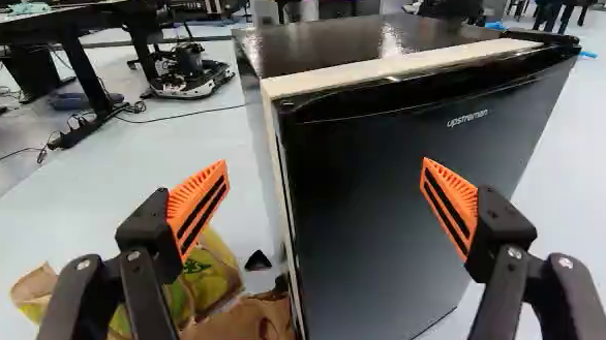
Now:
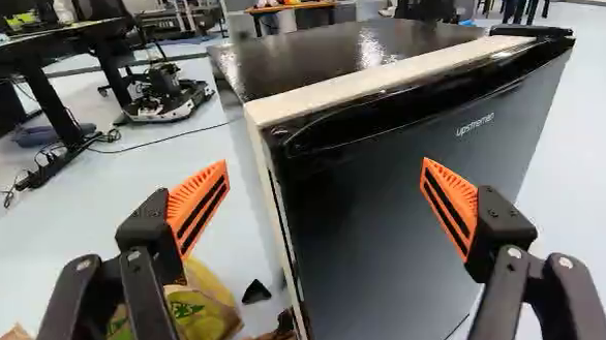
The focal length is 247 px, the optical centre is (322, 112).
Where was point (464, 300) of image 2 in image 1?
[453, 288]
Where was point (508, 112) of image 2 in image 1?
[507, 109]
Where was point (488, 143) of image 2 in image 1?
[483, 137]
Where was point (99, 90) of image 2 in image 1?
[129, 64]
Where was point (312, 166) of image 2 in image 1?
[316, 134]
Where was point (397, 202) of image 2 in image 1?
[389, 178]
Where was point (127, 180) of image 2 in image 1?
[149, 149]
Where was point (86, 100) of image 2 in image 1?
[116, 72]
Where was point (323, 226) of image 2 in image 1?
[321, 188]
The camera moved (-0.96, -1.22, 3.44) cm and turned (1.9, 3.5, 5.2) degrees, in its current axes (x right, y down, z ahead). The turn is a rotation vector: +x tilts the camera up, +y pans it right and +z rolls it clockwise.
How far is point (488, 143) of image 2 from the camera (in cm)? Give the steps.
Match in image 1: (483, 137)
Lens distortion: small
With the camera's turn undone = (483, 137) rotated by (-1.9, -3.5, -5.2) degrees = (465, 131)
Disparity in x = 465 - 488 = -23 px
Pixels from centre = 465 - 322 = 143 px
Depth = (focal length · move right - pixels from centre · move ahead) / disparity = (247 · (-0.96) - 143 · 3.44) / (-23) = (-237.12 - 491.92) / (-23) = -729.04 / (-23) = 31.7 cm
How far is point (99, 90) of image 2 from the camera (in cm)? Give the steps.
Match in image 1: (129, 64)
Lens distortion: small
With the camera's turn undone = (129, 64) rotated by (-1.9, -3.5, -5.2) degrees = (101, 89)
Disparity in x = 101 - 99 = 2 px, too small to triangulate
Depth by eye ≈ 255.6 cm
